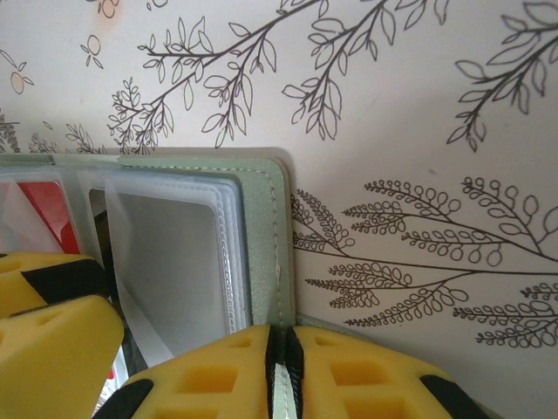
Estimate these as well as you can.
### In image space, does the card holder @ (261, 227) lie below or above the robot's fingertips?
In the photo, the card holder @ (261, 227) is above the robot's fingertips.

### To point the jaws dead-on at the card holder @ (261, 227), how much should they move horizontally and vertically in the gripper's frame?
Move the gripper 0.6 centimetres to the left and 3.2 centimetres up.

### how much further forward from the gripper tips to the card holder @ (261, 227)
0.6 centimetres in the pointing direction.

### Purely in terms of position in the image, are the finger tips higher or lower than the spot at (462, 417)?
In the image, the finger tips appear higher than the spot at (462, 417).

